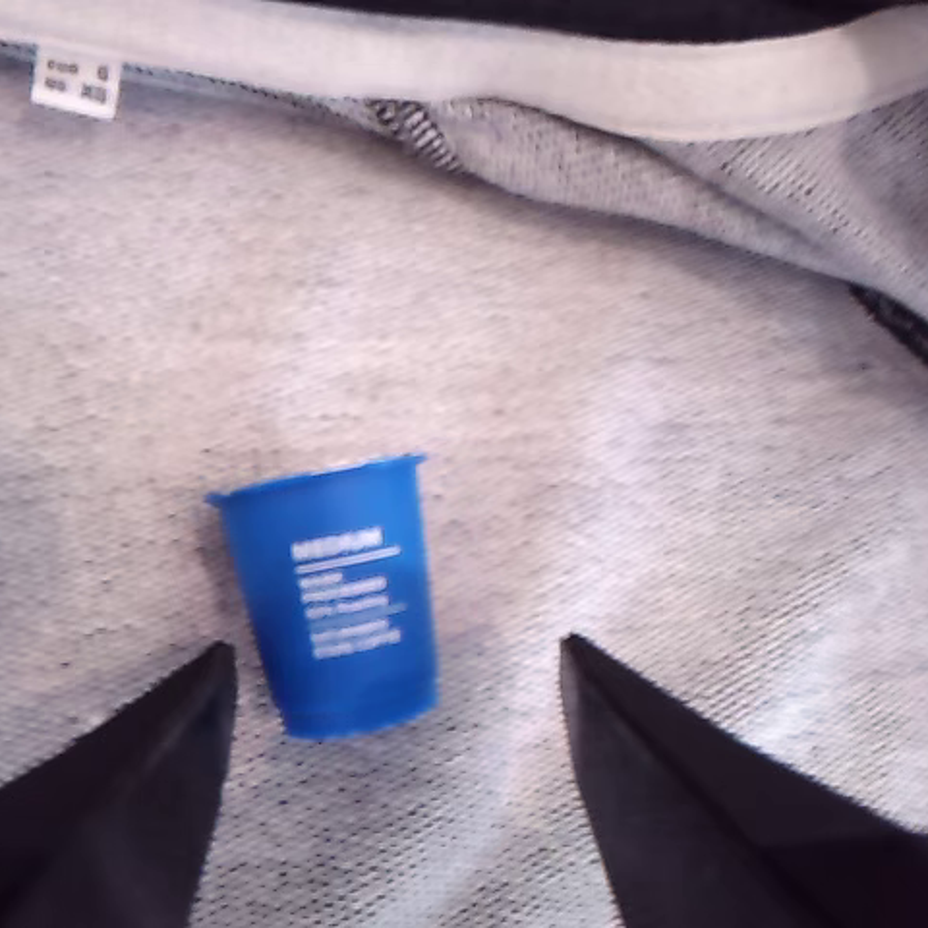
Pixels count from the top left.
The blue coffee capsule near column 329, row 598 has a width of 2.6 centimetres.
The blue coffee capsule near column 329, row 598 is at a depth of 11.7 centimetres.
The longest side of the blue coffee capsule near column 329, row 598 is approximately 3.7 centimetres.
